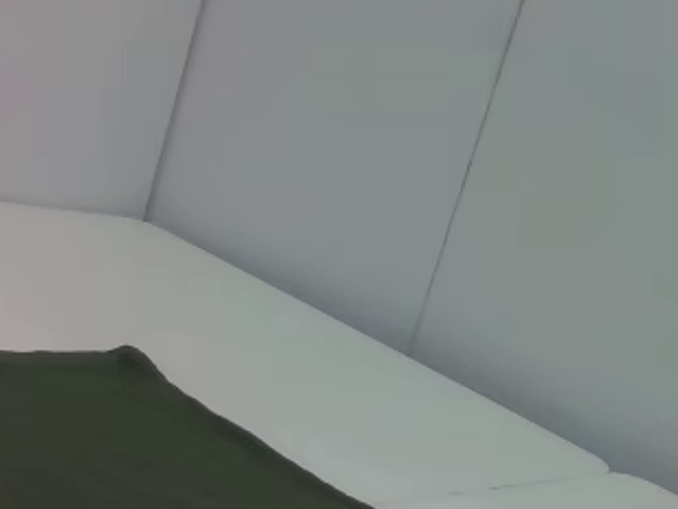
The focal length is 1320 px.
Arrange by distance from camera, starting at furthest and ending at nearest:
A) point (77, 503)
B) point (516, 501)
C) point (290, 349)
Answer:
point (290, 349), point (516, 501), point (77, 503)

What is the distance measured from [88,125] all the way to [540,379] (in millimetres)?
475

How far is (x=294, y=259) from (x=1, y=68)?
0.296m

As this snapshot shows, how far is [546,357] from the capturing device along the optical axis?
3.417 ft

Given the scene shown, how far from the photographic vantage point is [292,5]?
3.967 feet

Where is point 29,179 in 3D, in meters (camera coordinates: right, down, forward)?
(-0.271, -0.066, 1.193)

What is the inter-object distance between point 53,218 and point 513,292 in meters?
0.410

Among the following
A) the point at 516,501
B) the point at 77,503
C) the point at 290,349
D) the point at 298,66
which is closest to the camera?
the point at 77,503

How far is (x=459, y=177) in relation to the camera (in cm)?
110.1

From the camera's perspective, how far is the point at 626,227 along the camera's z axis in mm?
1003

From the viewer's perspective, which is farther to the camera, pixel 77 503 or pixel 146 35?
pixel 146 35

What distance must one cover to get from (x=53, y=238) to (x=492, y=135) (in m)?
0.369

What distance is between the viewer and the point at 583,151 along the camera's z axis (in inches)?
40.58

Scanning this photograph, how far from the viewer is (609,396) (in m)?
1.005

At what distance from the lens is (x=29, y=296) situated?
0.927 m

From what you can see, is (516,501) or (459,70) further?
(459,70)

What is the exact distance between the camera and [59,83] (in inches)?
46.60

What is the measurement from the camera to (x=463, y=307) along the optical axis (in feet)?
3.586

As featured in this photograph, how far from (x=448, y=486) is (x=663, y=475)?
0.242 meters

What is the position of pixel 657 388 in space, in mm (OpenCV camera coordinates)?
(239, 101, 981)

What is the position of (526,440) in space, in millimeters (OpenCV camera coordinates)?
(138, 137, 964)

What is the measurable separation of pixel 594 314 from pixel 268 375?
26.9 centimetres

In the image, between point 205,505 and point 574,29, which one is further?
point 574,29
